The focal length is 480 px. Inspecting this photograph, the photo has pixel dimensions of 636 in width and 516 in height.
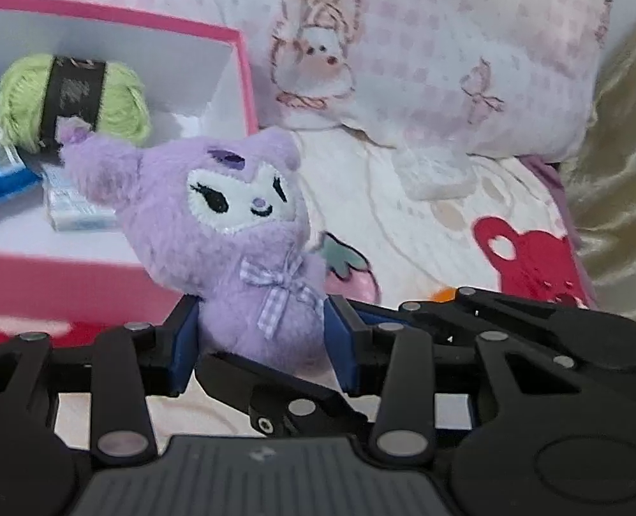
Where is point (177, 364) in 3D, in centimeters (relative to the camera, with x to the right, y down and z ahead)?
(-3.3, 2.6, 10.9)

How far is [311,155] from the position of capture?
1.487 feet

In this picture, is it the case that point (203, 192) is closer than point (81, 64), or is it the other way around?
point (203, 192)

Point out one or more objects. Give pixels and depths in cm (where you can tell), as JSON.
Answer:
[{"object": "bedspread", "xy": [414, 242], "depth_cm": 46.7}, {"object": "green yarn ball", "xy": [76, 102], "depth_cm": 28.8}, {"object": "small pale packet", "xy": [79, 213]}, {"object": "pink box", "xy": [12, 274], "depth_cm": 21.0}, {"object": "purple Kuromi plush", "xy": [238, 261], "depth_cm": 14.8}]

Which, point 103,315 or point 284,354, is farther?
point 103,315

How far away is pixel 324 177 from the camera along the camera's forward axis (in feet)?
1.473

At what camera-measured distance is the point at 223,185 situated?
6.13 inches

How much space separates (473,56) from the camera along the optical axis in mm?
466

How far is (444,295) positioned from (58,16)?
0.397 metres

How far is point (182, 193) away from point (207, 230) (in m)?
0.015

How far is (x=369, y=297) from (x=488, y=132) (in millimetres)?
271

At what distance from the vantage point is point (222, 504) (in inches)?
2.06

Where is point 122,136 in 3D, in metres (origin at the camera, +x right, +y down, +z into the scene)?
(-0.139, -0.085, 0.313)

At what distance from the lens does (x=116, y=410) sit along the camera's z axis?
0.226 feet

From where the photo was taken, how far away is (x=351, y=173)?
1.533 ft

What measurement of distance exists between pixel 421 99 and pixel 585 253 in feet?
1.956

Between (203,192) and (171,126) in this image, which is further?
(171,126)

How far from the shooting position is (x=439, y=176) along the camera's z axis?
49.4 cm
